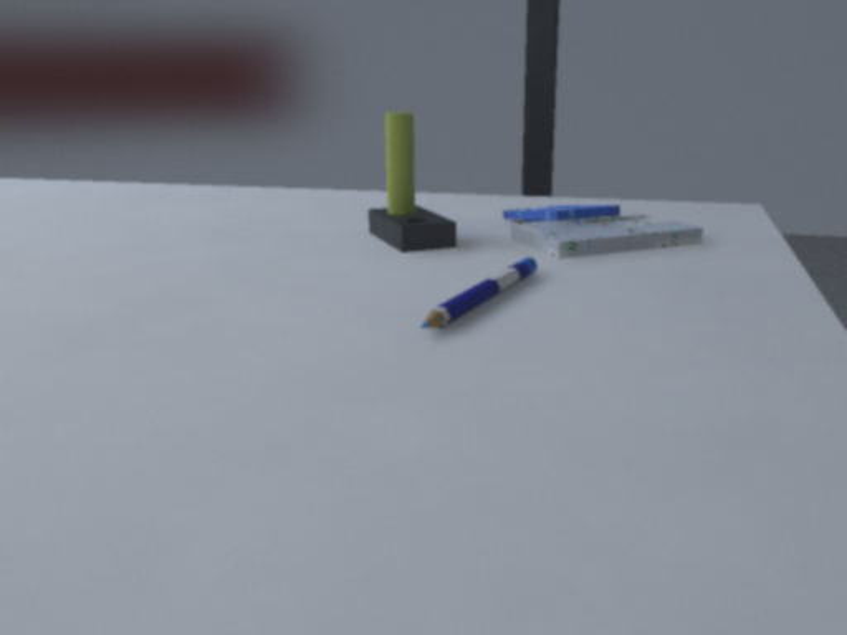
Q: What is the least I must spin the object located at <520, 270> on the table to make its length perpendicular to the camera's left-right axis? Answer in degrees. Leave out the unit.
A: 29
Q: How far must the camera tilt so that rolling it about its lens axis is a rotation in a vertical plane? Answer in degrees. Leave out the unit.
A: 18
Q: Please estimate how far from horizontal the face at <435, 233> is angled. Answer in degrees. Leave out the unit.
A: 90
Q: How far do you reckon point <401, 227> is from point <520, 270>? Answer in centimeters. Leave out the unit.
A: 10
